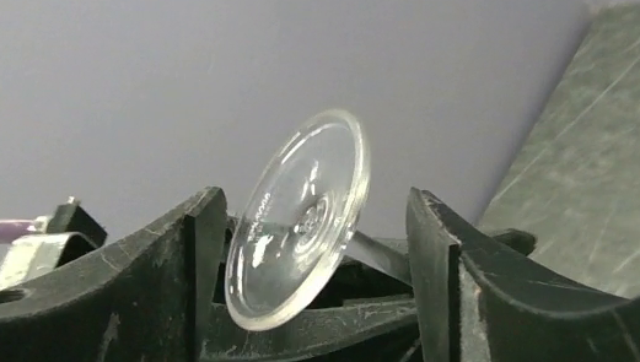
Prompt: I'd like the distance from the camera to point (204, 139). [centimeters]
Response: 63.4cm

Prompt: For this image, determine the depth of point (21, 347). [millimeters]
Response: 55mm

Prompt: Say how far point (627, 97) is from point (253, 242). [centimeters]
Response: 68.7cm

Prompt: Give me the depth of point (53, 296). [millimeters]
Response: 76mm

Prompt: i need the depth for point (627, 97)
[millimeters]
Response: 699mm

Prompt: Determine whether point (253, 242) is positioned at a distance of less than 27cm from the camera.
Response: yes

